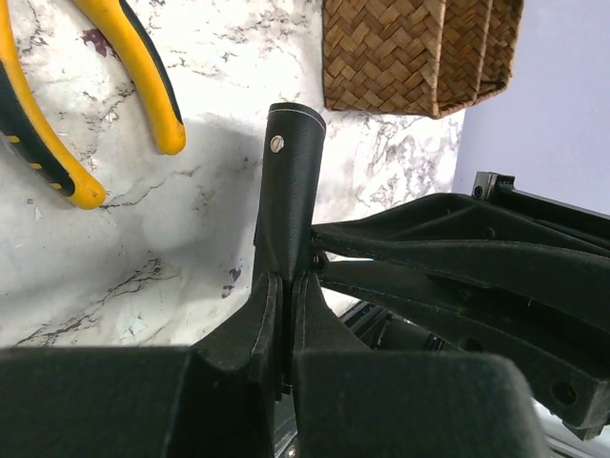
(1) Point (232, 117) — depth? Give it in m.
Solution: 0.196 m.
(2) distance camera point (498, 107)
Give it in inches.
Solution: 23.4 in.
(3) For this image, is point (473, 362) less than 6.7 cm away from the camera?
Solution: Yes.
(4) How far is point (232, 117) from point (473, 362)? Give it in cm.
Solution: 18.7 cm.
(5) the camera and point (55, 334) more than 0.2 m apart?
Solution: No.
